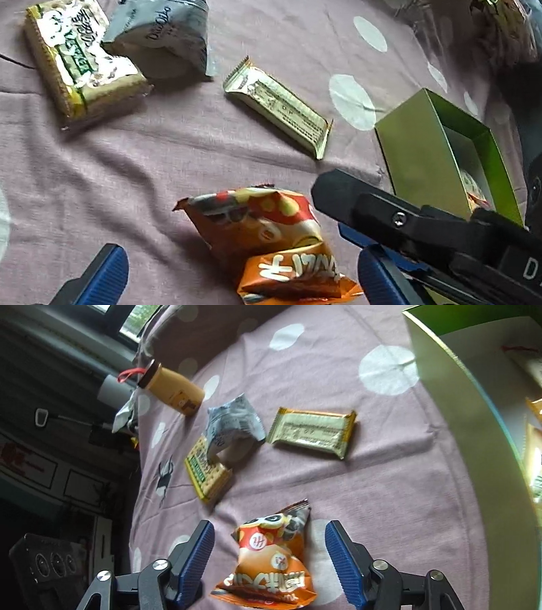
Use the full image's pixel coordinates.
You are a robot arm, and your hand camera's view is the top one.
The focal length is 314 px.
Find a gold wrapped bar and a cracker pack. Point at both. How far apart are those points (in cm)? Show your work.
Gold wrapped bar: pixel (279, 108), depth ≈ 23.8 cm
Cracker pack: pixel (82, 54), depth ≈ 17.0 cm
Gap in the image plane ≈ 13.1 cm
Depth gap = 23.8 - 17.0 = 6.8 cm
Distance = √(gap in the image plane² + depth gap²) = √(13.1² + 6.8²) = 14.8 cm
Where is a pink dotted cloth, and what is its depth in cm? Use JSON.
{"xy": [5, 146], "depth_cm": 13.9}
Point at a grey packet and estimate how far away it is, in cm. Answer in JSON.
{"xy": [164, 29], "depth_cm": 19.0}
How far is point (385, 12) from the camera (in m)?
0.489
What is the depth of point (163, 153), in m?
0.188
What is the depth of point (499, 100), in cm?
64.1
